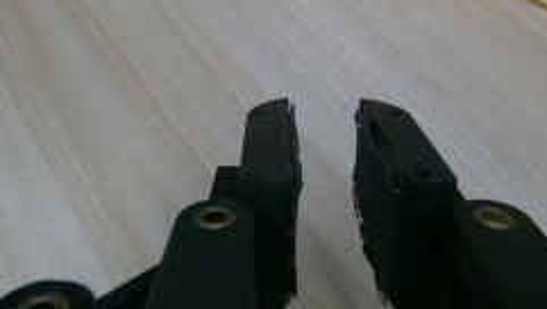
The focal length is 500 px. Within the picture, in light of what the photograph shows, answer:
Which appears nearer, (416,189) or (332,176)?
(416,189)

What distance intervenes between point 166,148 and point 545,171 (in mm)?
109

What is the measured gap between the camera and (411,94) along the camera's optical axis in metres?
0.150

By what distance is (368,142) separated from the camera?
8.8 cm

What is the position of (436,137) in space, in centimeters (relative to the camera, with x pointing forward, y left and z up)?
(14.3, -4.8, 0.5)

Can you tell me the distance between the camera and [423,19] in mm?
160

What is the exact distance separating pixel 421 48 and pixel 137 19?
9.6 centimetres

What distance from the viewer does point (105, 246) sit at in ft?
0.448

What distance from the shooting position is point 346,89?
0.497 ft

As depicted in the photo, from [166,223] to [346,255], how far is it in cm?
4.9

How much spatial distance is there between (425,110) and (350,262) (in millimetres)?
51

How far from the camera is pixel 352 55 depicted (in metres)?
0.156

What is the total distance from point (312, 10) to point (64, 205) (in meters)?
0.098

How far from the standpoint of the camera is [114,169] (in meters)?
0.145

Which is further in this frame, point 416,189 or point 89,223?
point 89,223

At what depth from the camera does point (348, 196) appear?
0.138 m

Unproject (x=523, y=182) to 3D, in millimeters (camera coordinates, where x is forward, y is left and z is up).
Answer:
(137, -69, -8)

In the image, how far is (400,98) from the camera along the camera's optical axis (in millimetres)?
149

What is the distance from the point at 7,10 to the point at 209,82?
81 mm

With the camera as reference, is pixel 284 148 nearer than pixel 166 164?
Yes

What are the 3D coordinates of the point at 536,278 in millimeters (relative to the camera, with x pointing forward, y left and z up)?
(59, -31, -15)
